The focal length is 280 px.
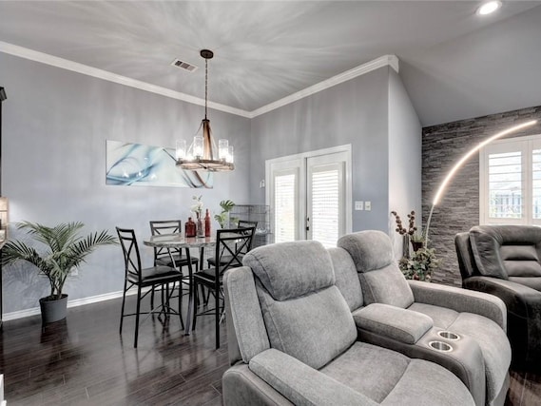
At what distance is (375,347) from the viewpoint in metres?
1.57

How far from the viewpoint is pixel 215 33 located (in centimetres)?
292

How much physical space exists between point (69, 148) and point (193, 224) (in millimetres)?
1926

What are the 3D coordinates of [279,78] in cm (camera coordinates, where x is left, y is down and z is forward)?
(-13, -180, 400)

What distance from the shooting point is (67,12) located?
8.59ft

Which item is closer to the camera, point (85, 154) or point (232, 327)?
point (232, 327)

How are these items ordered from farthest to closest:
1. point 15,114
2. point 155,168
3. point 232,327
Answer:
point 155,168
point 15,114
point 232,327

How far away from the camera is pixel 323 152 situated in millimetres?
4166

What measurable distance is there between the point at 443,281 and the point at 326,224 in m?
1.84

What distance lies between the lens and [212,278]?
279 centimetres

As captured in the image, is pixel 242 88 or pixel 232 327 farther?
pixel 242 88

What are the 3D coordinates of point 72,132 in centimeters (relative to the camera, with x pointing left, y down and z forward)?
(251, -90, 356)

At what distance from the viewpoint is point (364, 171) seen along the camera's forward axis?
3.65 m

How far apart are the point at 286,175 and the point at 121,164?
8.27ft

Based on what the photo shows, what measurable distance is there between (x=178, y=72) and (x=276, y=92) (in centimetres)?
153

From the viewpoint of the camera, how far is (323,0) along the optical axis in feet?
8.05

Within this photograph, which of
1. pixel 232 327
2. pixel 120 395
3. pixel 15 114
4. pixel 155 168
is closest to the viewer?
pixel 232 327

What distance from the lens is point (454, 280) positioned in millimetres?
3863

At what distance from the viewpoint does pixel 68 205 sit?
3.53 metres

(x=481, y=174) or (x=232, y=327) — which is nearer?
(x=232, y=327)

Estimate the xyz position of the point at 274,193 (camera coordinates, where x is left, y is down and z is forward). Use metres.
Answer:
(-0.07, -0.17, 5.04)

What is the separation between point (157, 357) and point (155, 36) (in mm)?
3157

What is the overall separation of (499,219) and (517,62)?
1837mm
